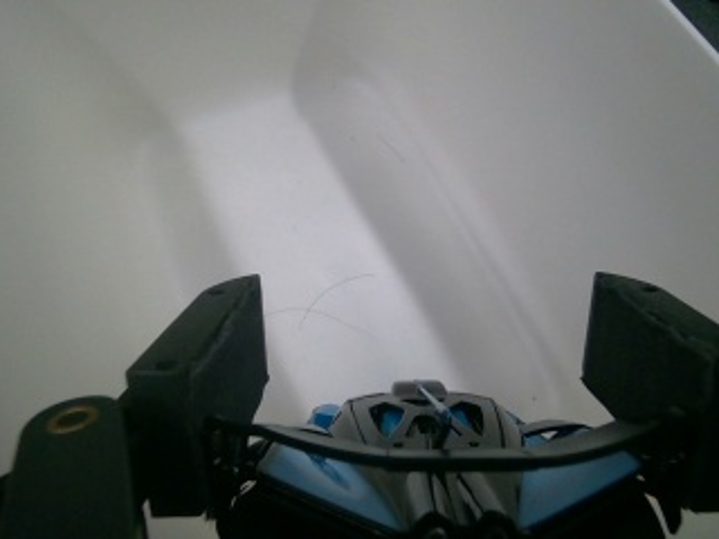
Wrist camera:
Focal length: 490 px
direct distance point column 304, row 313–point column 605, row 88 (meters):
0.160
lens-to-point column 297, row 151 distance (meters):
0.273
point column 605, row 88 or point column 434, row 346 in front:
point column 605, row 88
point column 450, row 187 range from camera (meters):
0.267
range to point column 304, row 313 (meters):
0.242
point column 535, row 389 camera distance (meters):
0.232
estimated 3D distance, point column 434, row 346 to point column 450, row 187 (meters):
0.089
